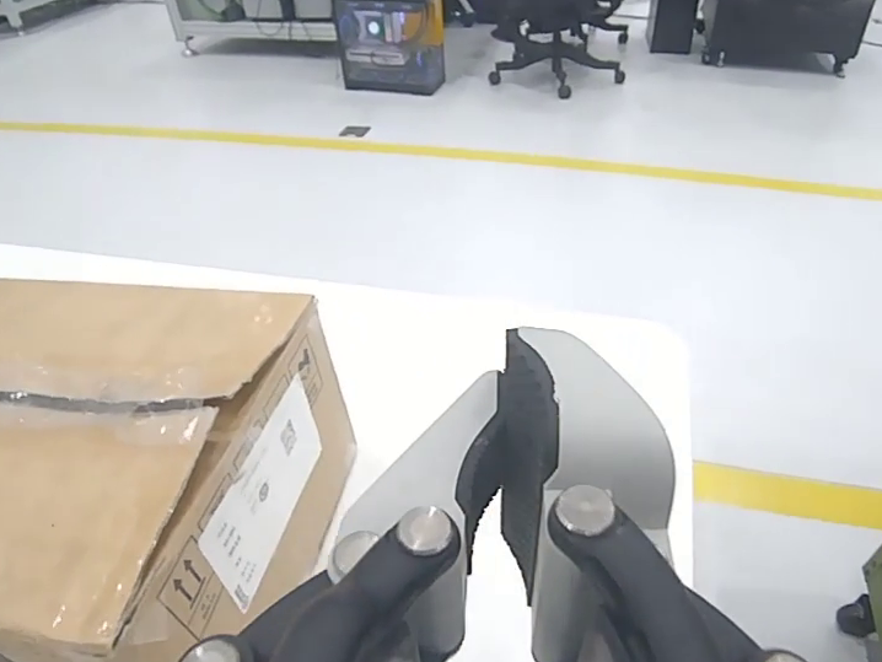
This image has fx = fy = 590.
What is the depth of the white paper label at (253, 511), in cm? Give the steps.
Actual size ≈ 12.7 cm
Edges: (221, 582), (306, 396)
Size in pixels = √((306 - 221)² + (582 - 396)²) = 205 px
Depth = focal length × actual size / size in pixels = 590 × 12.7 / 205 = 36.6 cm
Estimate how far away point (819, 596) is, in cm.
105.6
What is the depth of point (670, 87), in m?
2.935
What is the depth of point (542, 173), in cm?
225.0
